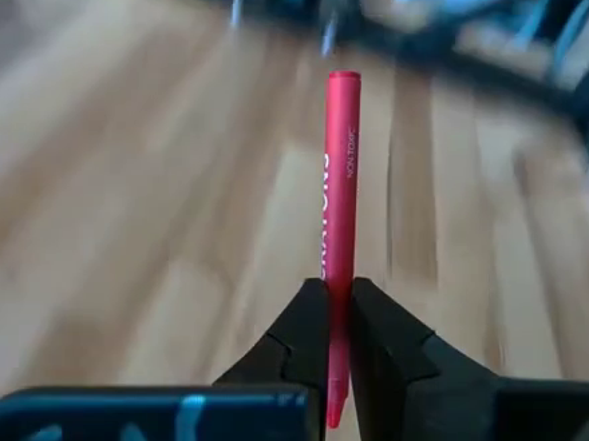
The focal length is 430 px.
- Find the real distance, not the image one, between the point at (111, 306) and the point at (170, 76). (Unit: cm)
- 22cm
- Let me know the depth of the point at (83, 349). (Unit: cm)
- 22cm
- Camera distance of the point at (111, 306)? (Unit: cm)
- 24cm
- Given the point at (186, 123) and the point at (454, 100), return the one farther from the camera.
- the point at (454, 100)
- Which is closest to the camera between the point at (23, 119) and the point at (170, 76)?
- the point at (23, 119)
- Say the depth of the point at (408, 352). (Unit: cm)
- 7cm
